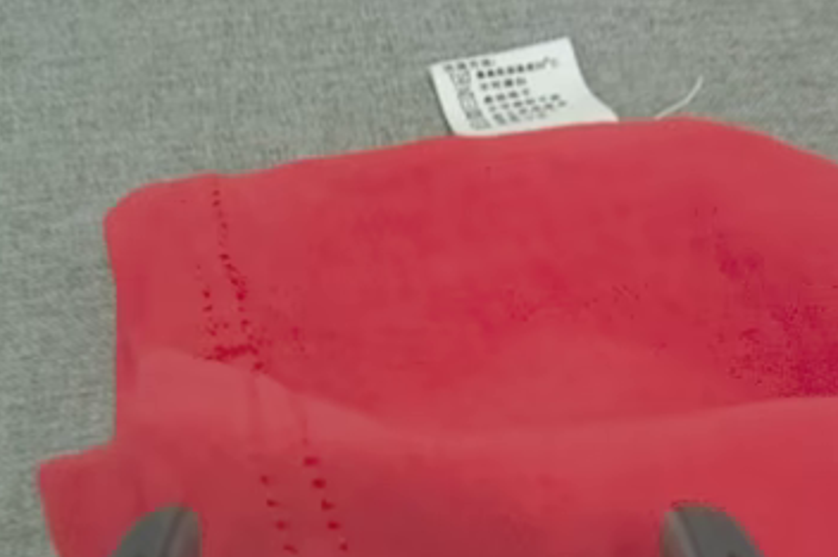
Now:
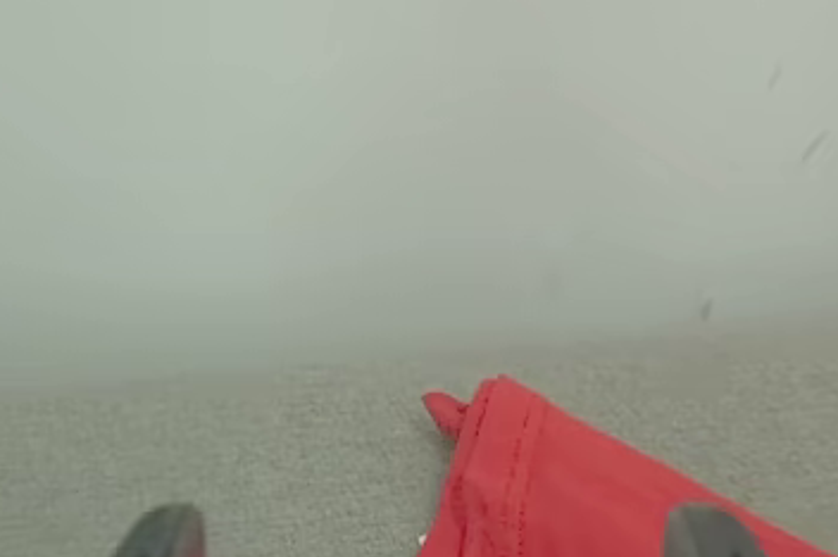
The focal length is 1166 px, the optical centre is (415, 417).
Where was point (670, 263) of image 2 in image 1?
out of view
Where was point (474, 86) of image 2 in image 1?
out of view
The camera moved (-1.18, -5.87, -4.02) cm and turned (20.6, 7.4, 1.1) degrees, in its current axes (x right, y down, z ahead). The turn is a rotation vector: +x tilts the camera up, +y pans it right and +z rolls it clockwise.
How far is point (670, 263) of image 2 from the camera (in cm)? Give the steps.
Same point in image 1: out of view, so can't triangulate
Estimated depth ≈ 55.6 cm
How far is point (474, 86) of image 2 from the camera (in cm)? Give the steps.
Same point in image 1: out of view, so can't triangulate
Estimated depth ≈ 47.0 cm
